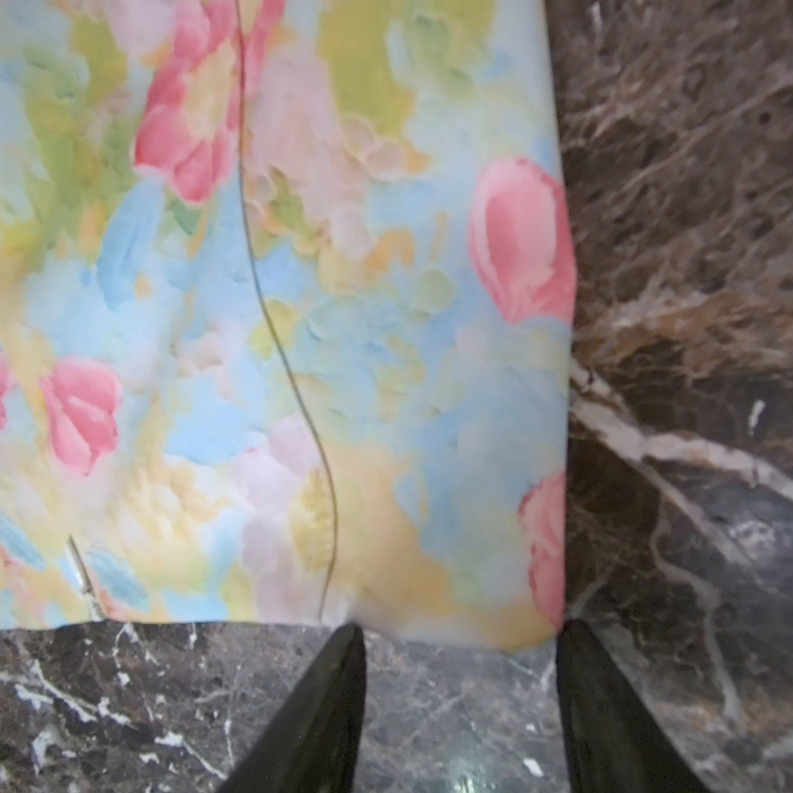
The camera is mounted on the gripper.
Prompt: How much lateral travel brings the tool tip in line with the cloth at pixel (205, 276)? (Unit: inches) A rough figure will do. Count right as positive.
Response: -2

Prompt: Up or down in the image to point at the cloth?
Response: up

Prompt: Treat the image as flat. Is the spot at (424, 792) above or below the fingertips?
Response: below

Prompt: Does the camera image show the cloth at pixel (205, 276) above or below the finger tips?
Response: above

